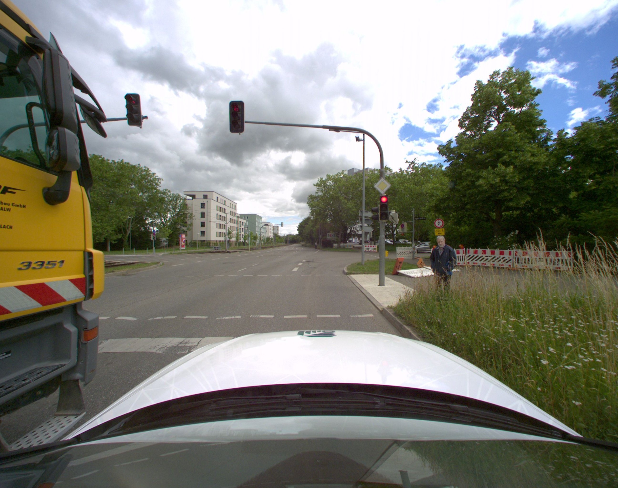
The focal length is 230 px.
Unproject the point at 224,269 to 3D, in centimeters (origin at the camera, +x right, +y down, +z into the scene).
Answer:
(-530, 158, 1387)

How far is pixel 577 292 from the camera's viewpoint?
3.15 meters

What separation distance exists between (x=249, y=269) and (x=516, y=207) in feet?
53.8

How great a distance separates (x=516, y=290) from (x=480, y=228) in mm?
17300

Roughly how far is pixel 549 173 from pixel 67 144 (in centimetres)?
1827

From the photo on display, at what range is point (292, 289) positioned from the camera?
25.0ft

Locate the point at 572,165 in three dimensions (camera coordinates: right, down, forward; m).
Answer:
(12.64, -3.71, 11.26)

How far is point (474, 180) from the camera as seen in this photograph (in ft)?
46.3

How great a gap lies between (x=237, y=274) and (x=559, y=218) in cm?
1743

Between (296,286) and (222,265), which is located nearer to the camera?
(296,286)

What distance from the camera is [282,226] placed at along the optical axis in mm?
53292

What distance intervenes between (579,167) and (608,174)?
3.29 ft

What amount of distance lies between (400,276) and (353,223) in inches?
1332

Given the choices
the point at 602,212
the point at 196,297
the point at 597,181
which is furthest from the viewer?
the point at 597,181

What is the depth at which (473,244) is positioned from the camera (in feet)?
55.1

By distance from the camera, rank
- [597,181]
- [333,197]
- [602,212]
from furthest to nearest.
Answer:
[333,197] → [597,181] → [602,212]

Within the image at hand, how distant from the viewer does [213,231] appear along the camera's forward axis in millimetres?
73478

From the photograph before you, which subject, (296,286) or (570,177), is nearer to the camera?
(296,286)

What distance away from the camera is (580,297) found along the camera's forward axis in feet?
10.8

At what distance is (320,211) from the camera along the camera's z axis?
43.2m

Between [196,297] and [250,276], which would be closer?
[196,297]

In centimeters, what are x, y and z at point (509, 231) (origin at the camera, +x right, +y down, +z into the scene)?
(1341, -76, 1579)

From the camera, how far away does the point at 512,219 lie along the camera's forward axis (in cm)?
1522
